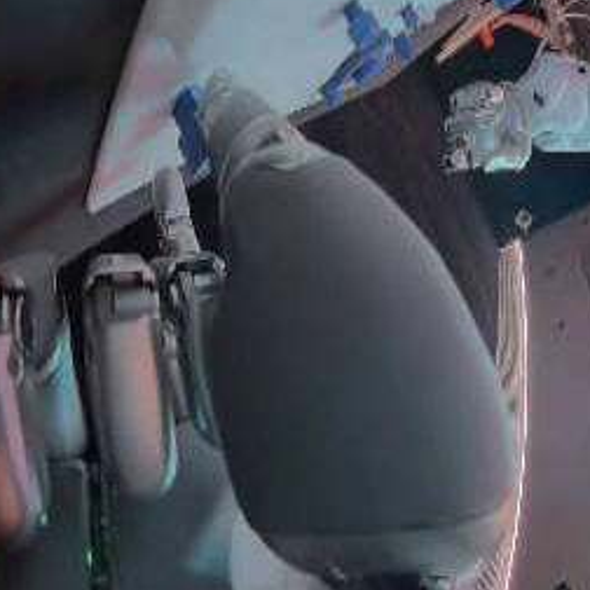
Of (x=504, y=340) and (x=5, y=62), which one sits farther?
(x=504, y=340)

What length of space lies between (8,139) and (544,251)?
3261 millimetres

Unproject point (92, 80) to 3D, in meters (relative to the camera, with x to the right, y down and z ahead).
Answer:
(-0.063, -0.052, 0.076)

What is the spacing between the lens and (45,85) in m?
0.062

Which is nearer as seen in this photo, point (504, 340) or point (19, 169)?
point (19, 169)

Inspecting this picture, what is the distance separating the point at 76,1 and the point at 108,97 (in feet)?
0.145

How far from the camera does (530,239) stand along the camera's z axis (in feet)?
8.436

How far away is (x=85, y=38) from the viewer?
59 millimetres

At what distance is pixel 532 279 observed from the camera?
2261mm

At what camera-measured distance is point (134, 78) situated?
0.260ft

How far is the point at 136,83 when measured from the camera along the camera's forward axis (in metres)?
0.083

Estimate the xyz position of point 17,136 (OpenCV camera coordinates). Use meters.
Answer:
(-0.086, -0.036, 0.069)

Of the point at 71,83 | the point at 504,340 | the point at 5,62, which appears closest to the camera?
the point at 5,62

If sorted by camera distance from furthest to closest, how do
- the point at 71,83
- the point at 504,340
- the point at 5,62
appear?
the point at 504,340 > the point at 71,83 > the point at 5,62

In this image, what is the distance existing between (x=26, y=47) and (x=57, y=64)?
0.012m

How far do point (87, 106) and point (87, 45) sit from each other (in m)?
0.027

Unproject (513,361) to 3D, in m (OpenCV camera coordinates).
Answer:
(1.457, 0.404, 1.866)

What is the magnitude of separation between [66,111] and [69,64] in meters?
0.020

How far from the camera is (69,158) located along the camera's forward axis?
10.1 cm

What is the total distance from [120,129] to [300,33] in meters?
0.079

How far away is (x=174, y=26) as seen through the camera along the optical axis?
6.6cm

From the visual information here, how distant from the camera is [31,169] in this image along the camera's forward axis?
88 millimetres
